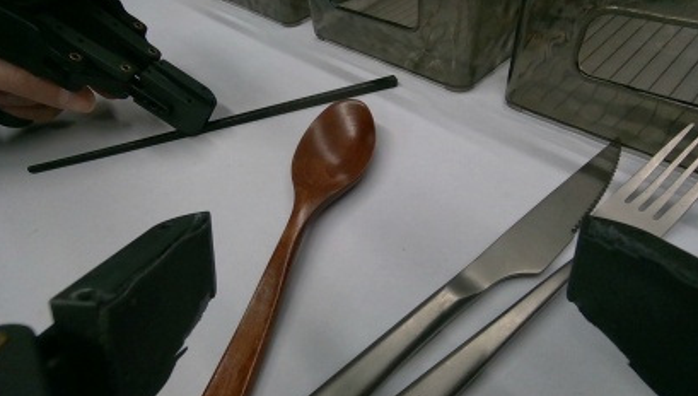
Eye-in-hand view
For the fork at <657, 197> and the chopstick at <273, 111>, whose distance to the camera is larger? The farther one is the chopstick.
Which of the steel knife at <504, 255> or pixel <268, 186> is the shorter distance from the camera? The steel knife at <504, 255>, it seems.
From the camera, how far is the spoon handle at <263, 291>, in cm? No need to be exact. 15 cm or so.
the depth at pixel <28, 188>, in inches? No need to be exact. Close to 9 in.
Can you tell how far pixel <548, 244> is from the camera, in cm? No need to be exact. I'd say 15 cm.
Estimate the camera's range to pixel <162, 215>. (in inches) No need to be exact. About 8 in from the camera.
